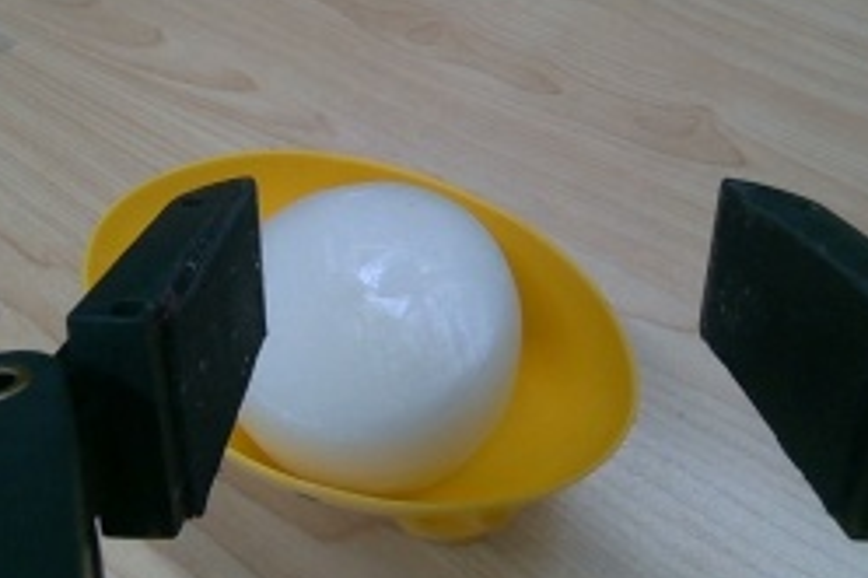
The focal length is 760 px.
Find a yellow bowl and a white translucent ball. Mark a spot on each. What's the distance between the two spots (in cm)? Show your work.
Yellow bowl: at (568, 415), depth ≈ 15.8 cm
White translucent ball: at (383, 373), depth ≈ 14.5 cm
Gap across the image ≈ 4.0 cm
Depth gap = 15.8 - 14.5 = 1.3 cm
Straight-line distance = √(gap across the image² + depth gap²) = √(4.0² + 1.3²) = 4.2 cm
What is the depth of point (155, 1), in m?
0.31
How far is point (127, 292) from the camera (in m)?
0.07
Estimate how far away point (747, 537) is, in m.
0.18
